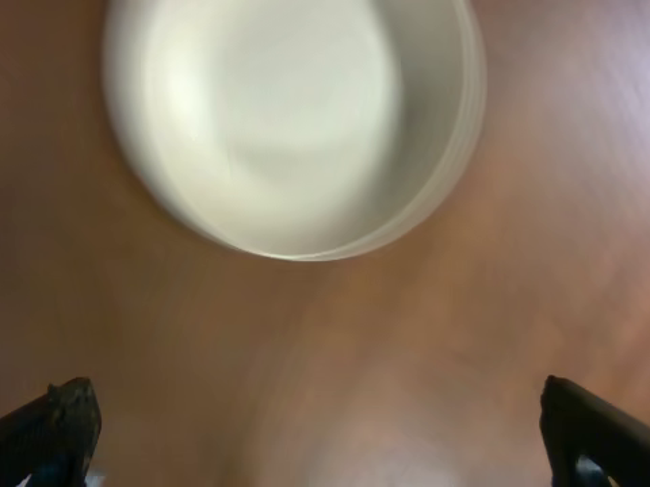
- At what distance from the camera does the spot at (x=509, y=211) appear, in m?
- Measured from the camera, the spot at (x=509, y=211) is 0.307 meters away.
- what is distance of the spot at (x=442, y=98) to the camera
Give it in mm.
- The range from the camera to the spot at (x=442, y=98) is 284 millimeters.
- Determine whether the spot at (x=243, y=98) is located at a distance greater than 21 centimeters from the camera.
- yes
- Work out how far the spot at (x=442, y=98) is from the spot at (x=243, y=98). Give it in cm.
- A straight line from the spot at (x=442, y=98) to the spot at (x=243, y=98) would be 13.0 centimeters long.
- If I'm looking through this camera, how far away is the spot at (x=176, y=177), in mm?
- From the lens, the spot at (x=176, y=177) is about 292 millimeters away.
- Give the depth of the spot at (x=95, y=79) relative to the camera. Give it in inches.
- Relative to the camera, the spot at (x=95, y=79) sits at a depth of 11.4 inches.
